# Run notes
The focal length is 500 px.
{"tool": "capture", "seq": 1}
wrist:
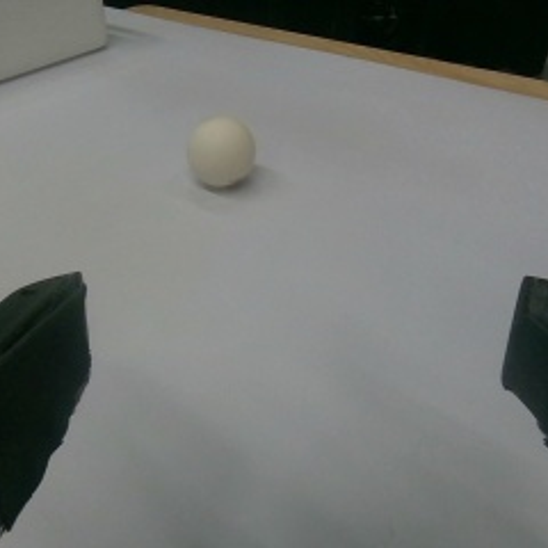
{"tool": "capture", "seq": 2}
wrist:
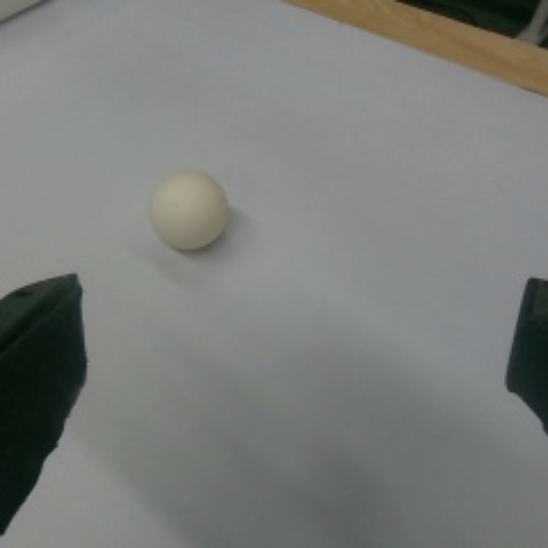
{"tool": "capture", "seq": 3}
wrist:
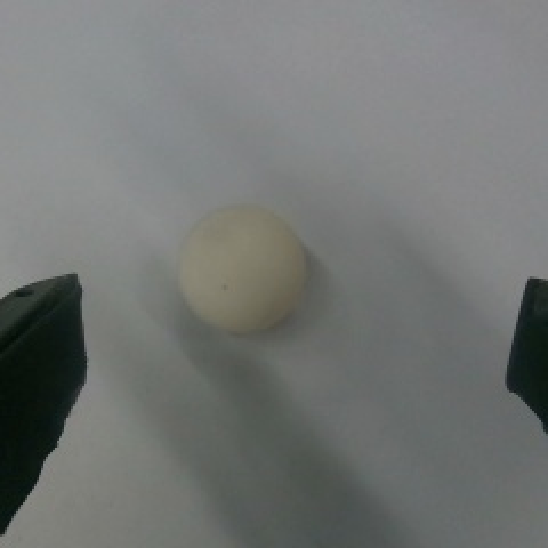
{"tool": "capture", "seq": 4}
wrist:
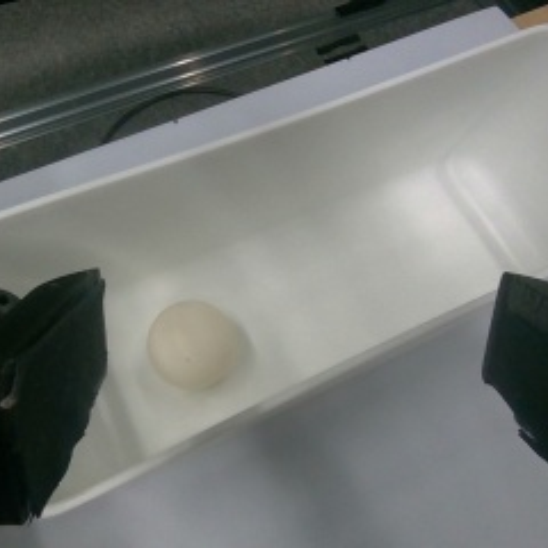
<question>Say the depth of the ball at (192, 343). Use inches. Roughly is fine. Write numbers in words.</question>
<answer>Ten inches.</answer>
